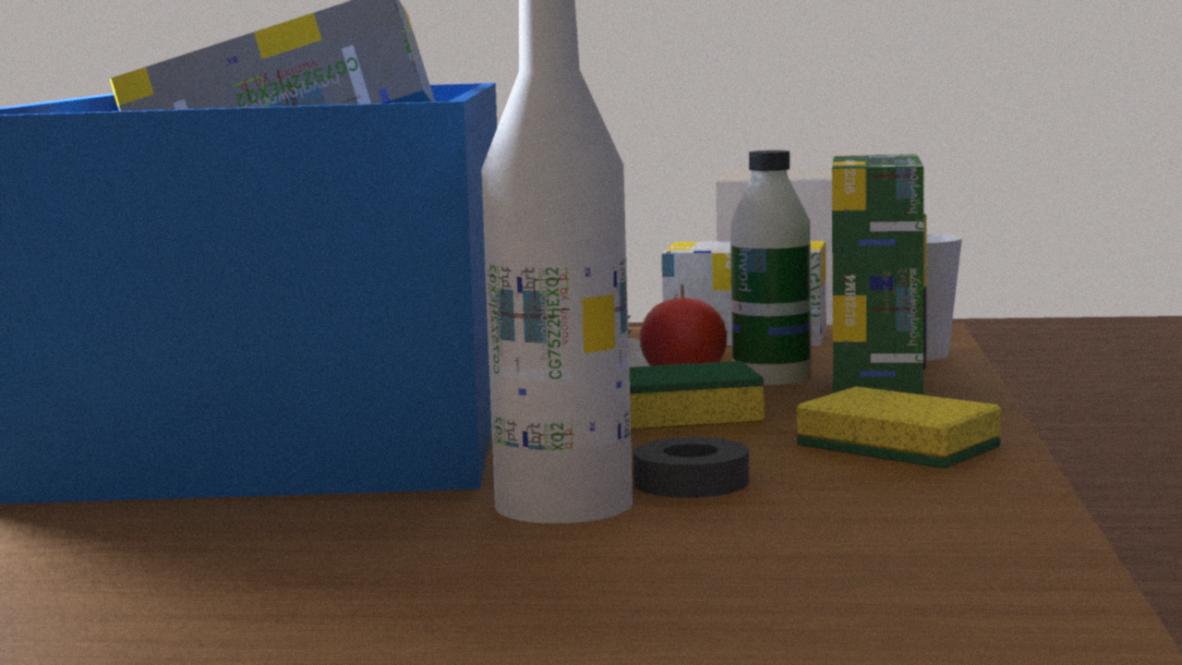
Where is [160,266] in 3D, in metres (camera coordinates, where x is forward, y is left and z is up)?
(0.968, 0.241, 0.037)

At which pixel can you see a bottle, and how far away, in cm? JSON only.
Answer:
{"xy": [771, 274], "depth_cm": 125.0}

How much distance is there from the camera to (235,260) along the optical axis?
968 millimetres

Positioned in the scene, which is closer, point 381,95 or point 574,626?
point 574,626

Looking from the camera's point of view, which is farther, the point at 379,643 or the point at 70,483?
the point at 70,483

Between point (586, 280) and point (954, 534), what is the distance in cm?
22.8

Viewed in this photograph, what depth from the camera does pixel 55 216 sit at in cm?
96.3

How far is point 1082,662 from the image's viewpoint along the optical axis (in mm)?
698

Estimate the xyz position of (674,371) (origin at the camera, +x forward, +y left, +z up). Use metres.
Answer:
(1.164, -0.056, -0.026)

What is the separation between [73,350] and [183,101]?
0.254m

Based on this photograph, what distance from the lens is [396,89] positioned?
1.161 m

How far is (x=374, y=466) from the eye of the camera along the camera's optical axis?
0.989 metres

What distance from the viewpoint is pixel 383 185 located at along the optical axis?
96.2 cm

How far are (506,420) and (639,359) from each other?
458 millimetres

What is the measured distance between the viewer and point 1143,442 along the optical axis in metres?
3.964

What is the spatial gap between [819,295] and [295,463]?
55.3cm

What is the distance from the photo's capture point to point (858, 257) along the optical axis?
1.133 m

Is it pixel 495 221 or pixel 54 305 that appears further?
pixel 54 305
